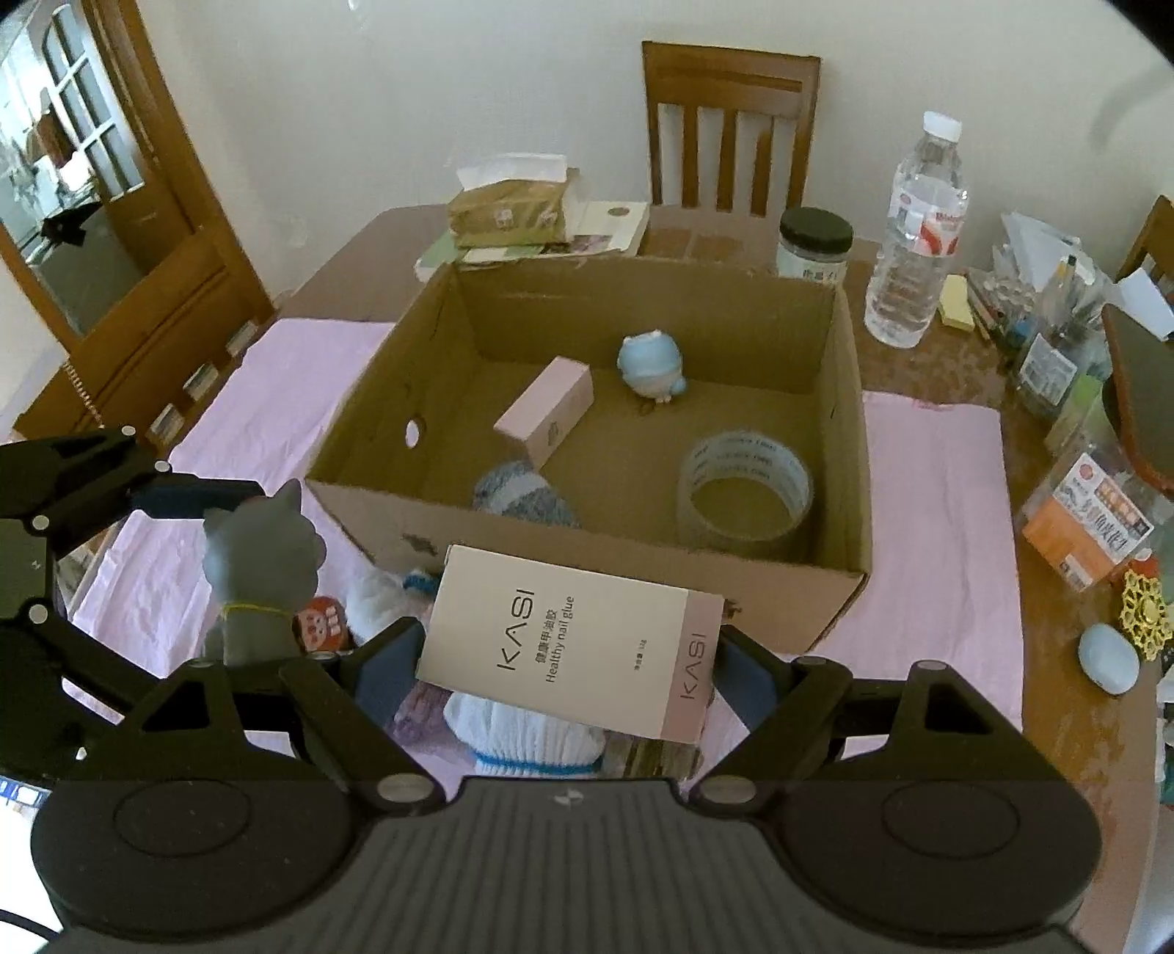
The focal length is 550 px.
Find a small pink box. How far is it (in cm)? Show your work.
Position in the image: (547, 412)
Edges: (528, 386), (573, 427)
Apparent size = √((573 - 528)² + (427 - 386)²) = 61 px
Real size ≈ 4.4 cm
Depth = focal length × real size / apparent size = 550 × 4.4 / 61 = 39.7 cm
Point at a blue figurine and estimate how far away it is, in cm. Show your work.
Position in the image: (650, 368)
Edges: (621, 375), (682, 362)
Apparent size = √((682 - 621)² + (375 - 362)²) = 62 px
Real size ≈ 4.5 cm
Depth = focal length × real size / apparent size = 550 × 4.5 / 62 = 39.9 cm
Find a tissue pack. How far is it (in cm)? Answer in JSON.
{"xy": [507, 206], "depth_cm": 50.5}
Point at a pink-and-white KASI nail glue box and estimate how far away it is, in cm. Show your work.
Position in the image: (573, 646)
Edges: (432, 614), (712, 673)
Apparent size = √((712 - 432)² + (673 - 614)²) = 286 px
Real size ≈ 7.1 cm
Depth = focal length × real size / apparent size = 550 × 7.1 / 286 = 13.7 cm
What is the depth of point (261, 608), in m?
0.165
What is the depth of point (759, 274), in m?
0.326
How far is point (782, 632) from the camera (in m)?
0.269
